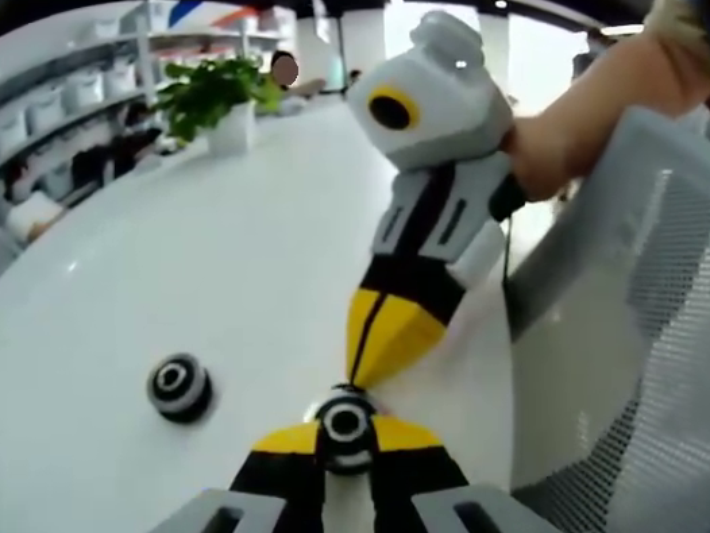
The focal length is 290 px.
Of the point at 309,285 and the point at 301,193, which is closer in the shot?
the point at 309,285

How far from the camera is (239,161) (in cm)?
59.1

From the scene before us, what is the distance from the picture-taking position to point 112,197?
1.896 feet

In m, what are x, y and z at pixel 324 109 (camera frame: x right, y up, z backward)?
(-0.144, 0.806, -1.311)

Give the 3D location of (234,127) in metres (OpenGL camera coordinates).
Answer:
(-0.311, 0.375, -0.649)

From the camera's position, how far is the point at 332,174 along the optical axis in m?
0.44

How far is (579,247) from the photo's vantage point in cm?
16.1

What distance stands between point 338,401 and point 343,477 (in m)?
0.04

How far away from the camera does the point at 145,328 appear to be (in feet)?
0.63

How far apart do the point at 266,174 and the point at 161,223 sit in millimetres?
201

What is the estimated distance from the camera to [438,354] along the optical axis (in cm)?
16.8

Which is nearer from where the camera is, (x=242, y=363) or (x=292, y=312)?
(x=242, y=363)

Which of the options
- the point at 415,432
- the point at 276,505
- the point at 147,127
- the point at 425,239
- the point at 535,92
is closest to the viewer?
the point at 276,505

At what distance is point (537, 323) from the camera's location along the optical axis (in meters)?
0.19

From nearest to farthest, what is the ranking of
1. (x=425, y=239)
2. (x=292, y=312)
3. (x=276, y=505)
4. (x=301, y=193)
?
(x=276, y=505), (x=425, y=239), (x=292, y=312), (x=301, y=193)

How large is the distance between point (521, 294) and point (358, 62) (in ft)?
17.93

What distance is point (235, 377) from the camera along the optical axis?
0.518ft

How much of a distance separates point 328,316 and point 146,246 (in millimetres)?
289

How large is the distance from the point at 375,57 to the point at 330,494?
5.58 meters

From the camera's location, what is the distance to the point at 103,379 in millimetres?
146

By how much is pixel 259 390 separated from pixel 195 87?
72.2 cm

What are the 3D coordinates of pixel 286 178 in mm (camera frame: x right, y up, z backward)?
(-109, 144, -443)

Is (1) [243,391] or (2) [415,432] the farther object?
(1) [243,391]
